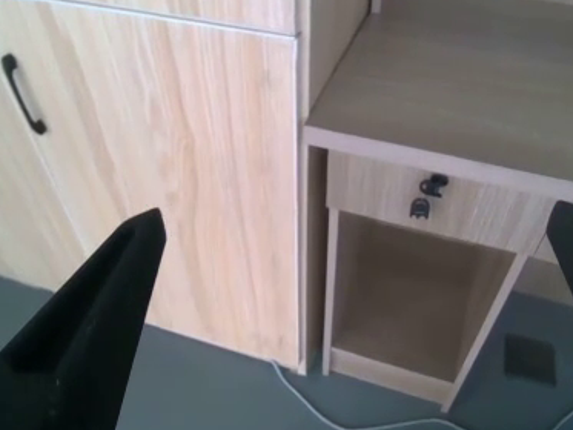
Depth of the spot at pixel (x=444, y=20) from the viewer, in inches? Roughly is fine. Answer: 30 inches
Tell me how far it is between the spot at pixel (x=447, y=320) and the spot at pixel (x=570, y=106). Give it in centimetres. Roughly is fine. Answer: 53 centimetres
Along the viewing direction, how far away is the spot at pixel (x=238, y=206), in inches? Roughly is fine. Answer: 28 inches
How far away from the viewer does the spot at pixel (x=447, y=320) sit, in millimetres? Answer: 1006 millimetres
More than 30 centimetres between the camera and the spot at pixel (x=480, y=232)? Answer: yes
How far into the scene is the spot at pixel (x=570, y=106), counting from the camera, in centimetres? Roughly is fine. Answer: 61 centimetres
